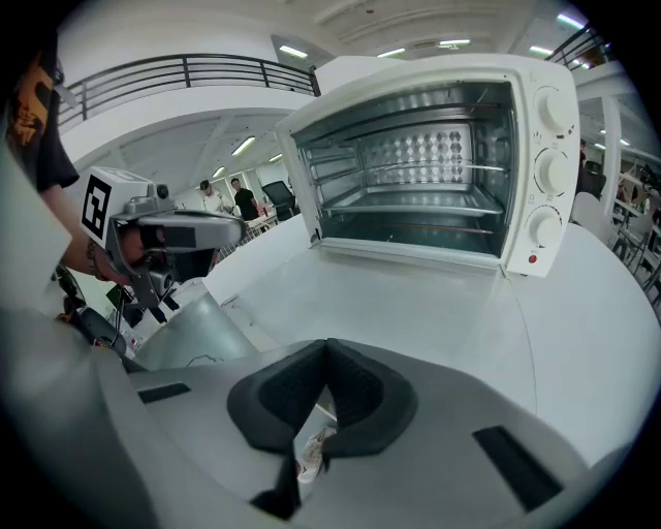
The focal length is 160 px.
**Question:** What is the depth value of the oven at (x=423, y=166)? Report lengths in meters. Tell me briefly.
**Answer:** Roughly 0.32 m from the viewpoint.

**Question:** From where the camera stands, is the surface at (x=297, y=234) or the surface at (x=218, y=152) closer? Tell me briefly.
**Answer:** The surface at (x=297, y=234) is in front.

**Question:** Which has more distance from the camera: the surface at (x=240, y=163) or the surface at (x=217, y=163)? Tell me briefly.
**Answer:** The surface at (x=240, y=163) lies farther out.

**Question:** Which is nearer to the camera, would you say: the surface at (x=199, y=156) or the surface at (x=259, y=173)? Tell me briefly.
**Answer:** Closer: the surface at (x=199, y=156)

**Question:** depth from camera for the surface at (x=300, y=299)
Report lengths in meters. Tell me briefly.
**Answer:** 0.24 m, roughly.

